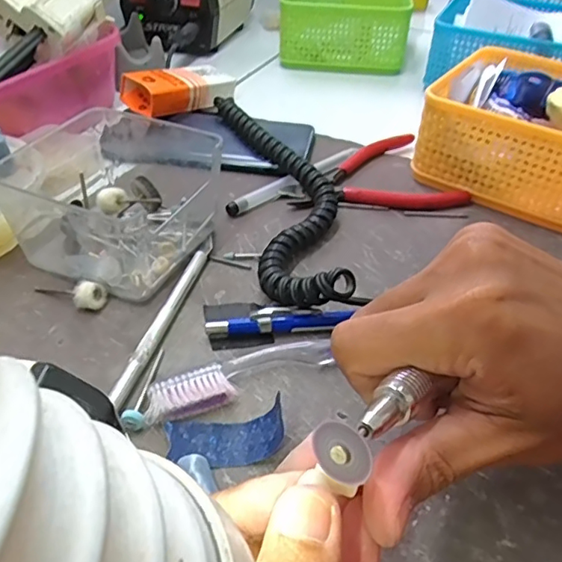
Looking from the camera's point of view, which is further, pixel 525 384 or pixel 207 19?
pixel 207 19

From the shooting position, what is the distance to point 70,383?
0.19m

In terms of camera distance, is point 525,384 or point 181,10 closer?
point 525,384

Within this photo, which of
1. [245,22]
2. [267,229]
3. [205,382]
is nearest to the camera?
[205,382]

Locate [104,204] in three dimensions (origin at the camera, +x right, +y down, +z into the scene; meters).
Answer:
(-0.112, -0.048, 0.346)

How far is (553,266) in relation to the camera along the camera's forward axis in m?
0.19

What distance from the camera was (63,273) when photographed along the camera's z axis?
31.2 cm

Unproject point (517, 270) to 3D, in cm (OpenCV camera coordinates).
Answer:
(7.6, -0.3, 17.8)

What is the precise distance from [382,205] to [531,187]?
9.5 centimetres

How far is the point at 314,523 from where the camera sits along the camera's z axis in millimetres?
140

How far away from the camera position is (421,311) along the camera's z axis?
0.17 m

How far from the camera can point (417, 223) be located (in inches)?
14.36

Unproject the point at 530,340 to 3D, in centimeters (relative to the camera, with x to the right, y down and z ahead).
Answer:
(7.4, 1.8, 16.5)

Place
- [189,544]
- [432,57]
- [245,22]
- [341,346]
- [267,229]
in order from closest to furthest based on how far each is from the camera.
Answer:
[189,544] → [341,346] → [267,229] → [432,57] → [245,22]

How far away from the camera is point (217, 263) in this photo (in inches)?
12.93

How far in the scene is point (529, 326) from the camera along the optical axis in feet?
0.55

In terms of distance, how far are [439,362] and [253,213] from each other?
219 mm

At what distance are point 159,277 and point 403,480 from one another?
0.628ft

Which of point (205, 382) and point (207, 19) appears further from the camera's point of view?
point (207, 19)

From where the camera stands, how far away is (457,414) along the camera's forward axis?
0.590 feet

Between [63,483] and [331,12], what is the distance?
0.54 meters

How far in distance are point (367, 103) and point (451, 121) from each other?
0.22m

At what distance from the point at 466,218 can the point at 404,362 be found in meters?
0.22
